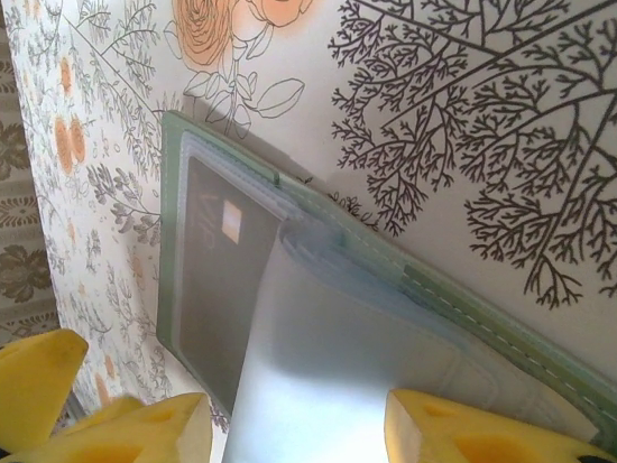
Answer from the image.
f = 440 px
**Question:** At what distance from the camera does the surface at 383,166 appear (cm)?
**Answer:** about 9 cm

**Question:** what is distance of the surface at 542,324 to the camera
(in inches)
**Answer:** about 3 in

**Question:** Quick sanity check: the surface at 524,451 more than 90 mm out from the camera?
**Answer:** no

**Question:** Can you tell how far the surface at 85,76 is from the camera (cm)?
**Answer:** about 23 cm

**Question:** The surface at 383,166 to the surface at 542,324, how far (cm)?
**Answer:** about 4 cm

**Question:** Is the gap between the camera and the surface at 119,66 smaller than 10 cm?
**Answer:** no

